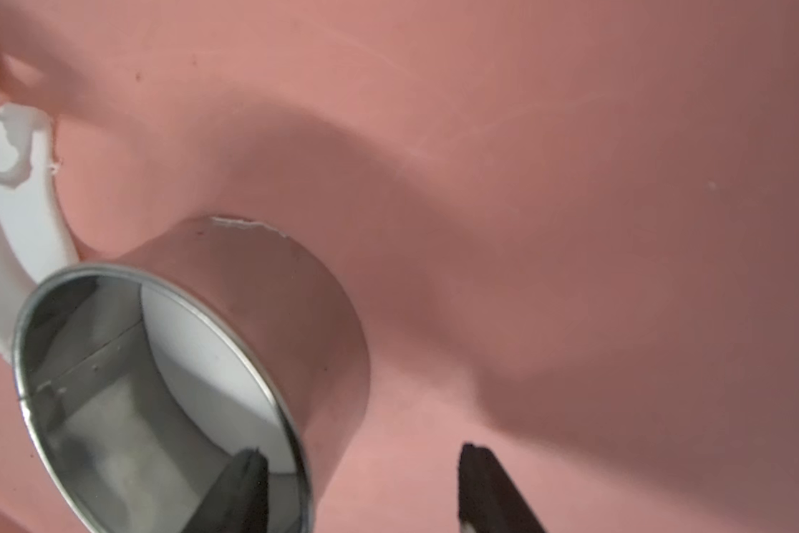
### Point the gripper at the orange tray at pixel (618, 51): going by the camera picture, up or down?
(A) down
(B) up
B

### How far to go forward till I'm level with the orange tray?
0.8 inches

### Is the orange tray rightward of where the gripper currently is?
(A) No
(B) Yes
B

